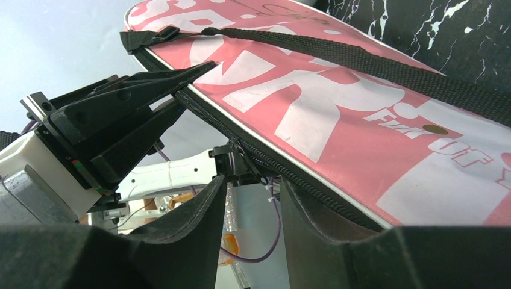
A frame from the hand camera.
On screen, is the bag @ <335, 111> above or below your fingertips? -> Above
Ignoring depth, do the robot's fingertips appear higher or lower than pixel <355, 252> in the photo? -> Higher
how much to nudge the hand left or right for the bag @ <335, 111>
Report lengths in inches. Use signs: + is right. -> +2.2
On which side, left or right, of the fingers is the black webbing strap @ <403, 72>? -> right
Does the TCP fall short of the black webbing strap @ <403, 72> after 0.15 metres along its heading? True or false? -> False
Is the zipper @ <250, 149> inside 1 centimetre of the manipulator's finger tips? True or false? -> False
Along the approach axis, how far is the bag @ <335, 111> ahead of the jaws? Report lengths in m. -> 0.054
